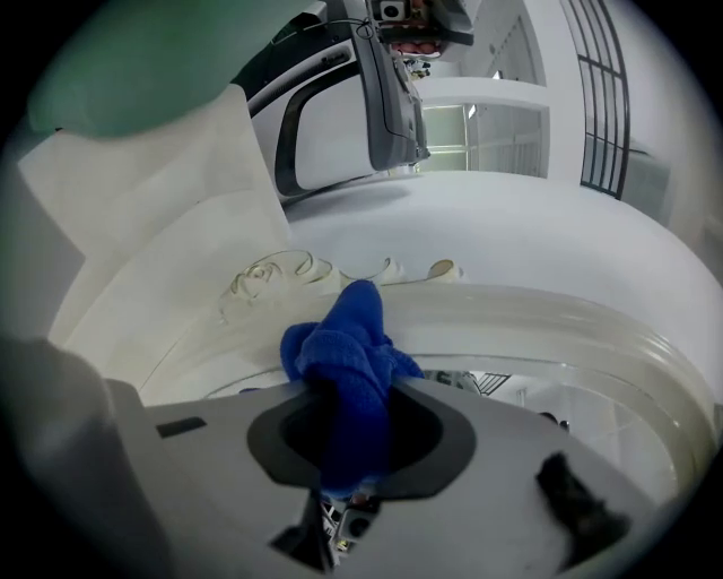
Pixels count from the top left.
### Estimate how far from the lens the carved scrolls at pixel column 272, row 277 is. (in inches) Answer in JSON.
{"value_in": 8}

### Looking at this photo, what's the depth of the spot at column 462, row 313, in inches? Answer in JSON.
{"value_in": 4}

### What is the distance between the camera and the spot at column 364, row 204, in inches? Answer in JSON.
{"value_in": 24}

